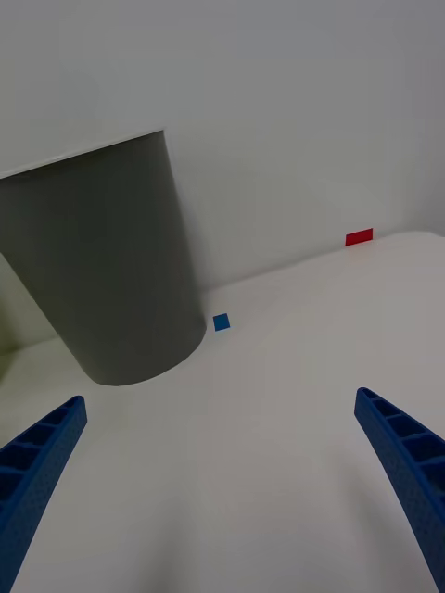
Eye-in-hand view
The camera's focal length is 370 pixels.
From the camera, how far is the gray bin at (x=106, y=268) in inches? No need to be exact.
13in
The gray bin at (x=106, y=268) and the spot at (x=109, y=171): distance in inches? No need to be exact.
3in
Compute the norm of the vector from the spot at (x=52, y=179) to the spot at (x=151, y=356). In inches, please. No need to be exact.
8in
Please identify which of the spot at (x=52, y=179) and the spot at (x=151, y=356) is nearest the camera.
the spot at (x=52, y=179)
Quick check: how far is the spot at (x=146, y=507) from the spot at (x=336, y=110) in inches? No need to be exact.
19in
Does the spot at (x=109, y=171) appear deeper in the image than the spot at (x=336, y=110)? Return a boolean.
false
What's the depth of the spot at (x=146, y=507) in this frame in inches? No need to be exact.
10in
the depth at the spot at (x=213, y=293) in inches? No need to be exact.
21in
